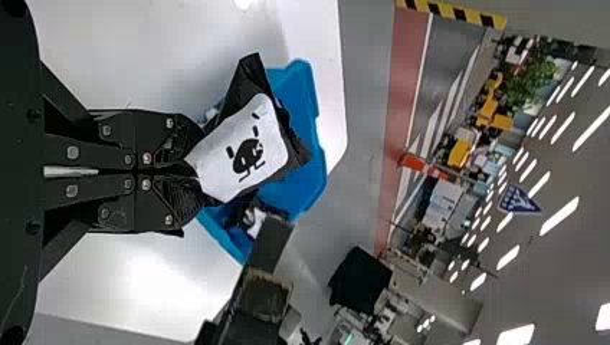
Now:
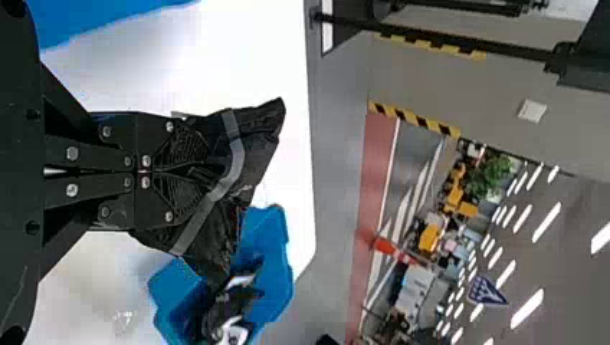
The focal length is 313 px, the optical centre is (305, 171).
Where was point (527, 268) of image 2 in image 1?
[562, 177]
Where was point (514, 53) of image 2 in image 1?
out of view
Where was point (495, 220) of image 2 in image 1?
[531, 133]
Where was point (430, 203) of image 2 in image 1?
[462, 117]
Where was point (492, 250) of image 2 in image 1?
[525, 164]
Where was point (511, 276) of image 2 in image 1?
[545, 186]
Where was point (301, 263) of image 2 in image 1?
[332, 158]
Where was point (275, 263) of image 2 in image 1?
[305, 145]
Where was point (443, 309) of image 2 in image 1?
[470, 223]
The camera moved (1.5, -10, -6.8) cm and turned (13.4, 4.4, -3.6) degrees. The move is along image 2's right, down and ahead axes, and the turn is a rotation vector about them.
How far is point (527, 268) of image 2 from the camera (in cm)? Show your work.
Match in image 1: (562, 177)
Lens distortion: small
Without the rotation = (562, 177) rotated by (-13.4, -4.4, 3.6) degrees = (529, 265)
Parallax in y = 265 - 268 = -3 px, too small to triangulate
Depth ≈ 626.5 cm
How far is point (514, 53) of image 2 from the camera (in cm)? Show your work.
Match in image 1: out of view, so can't triangulate
Depth ≈ 123.2 cm
